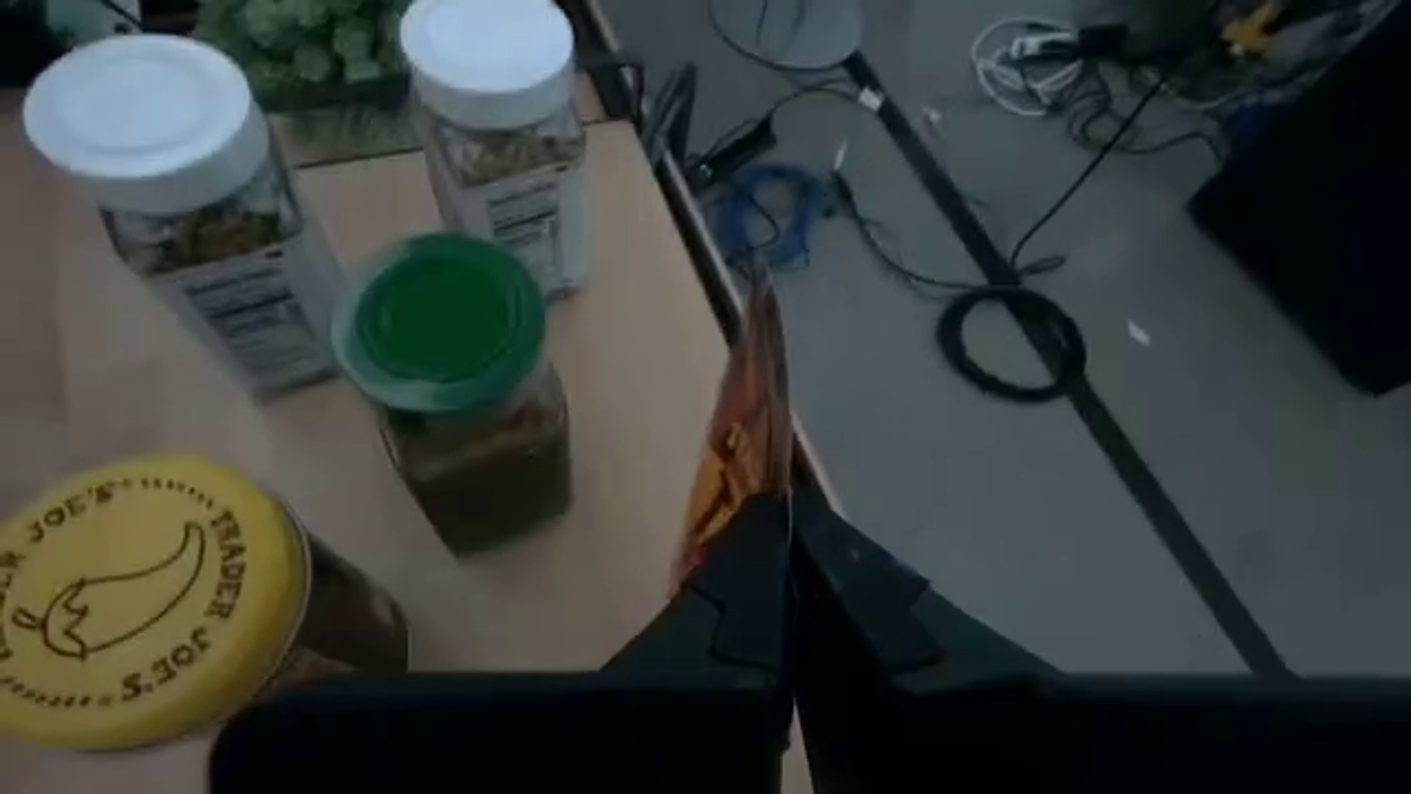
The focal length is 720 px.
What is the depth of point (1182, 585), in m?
1.24
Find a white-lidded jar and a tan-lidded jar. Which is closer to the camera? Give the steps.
White-lidded jar: at (144, 120), depth: about 16.6 cm
Tan-lidded jar: at (184, 607), depth: about 11.8 cm
Compare the depths: 11.8 < 16.6
Answer: tan-lidded jar
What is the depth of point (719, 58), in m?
1.68
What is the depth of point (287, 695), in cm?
3.5
